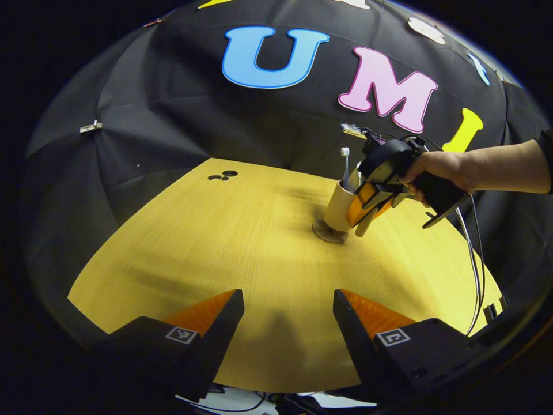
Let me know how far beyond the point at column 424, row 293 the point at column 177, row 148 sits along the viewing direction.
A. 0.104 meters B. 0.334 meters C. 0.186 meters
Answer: B
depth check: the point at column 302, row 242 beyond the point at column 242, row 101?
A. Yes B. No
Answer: B
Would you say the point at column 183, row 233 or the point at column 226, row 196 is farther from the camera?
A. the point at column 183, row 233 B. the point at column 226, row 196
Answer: B
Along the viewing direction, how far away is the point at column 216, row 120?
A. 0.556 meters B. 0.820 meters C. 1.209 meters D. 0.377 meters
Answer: A
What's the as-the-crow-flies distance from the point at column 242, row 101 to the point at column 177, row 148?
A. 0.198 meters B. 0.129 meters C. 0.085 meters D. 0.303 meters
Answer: D
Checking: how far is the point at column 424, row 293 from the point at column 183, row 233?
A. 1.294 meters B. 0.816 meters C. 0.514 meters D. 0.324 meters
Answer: C
